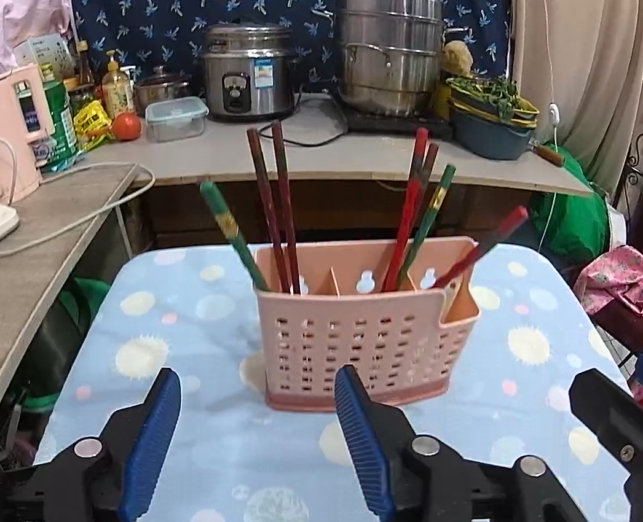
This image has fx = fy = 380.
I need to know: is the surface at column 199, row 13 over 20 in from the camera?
yes
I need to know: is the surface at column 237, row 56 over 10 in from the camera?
yes
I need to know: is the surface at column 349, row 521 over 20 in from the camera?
no
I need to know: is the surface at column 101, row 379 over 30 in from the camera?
no
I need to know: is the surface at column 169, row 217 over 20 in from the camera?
yes
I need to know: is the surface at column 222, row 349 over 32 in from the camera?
no
